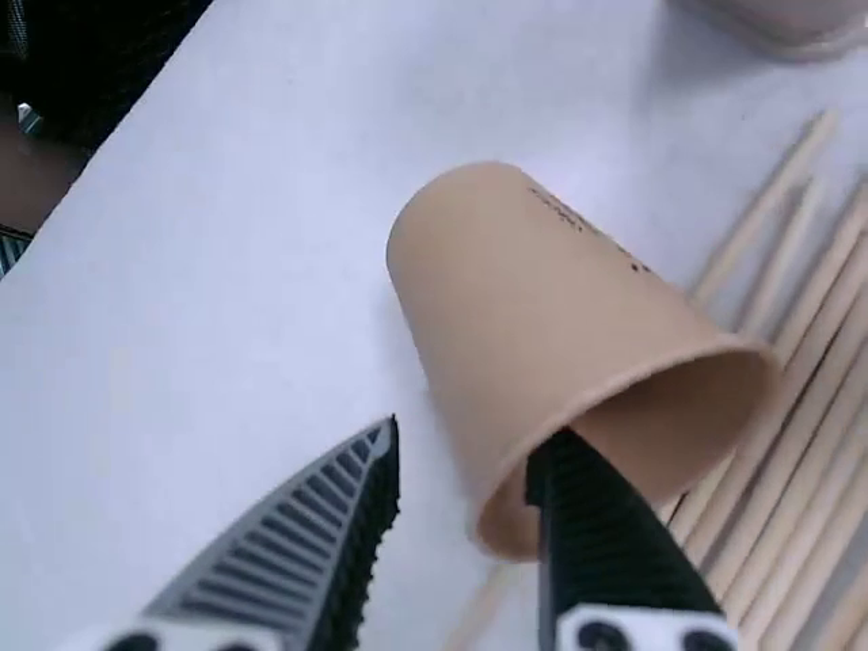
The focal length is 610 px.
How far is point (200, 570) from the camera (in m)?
0.09
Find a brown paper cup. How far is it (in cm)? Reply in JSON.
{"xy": [547, 331], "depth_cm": 12.1}
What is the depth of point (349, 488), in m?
0.11
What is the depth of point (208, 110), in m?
0.30
